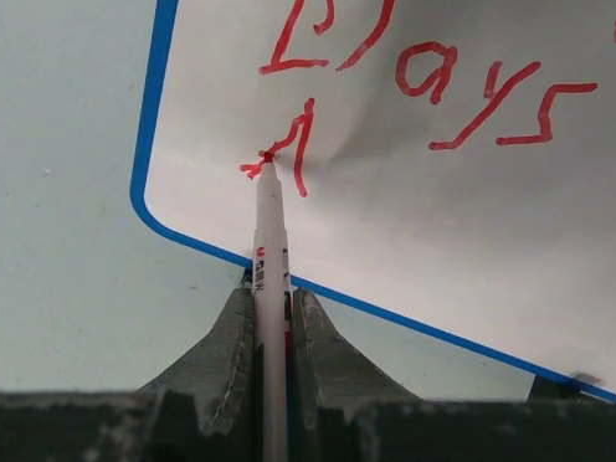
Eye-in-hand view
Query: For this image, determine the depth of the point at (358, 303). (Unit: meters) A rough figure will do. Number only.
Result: 0.23
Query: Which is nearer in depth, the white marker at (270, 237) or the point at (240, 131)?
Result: white marker at (270, 237)
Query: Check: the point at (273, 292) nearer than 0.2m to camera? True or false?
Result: True.
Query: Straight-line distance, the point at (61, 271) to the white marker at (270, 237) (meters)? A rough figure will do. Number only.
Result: 0.13
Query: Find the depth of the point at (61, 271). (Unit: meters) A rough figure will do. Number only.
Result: 0.22
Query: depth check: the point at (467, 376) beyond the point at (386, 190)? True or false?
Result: True.
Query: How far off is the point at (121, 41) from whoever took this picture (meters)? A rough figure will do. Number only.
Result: 0.23
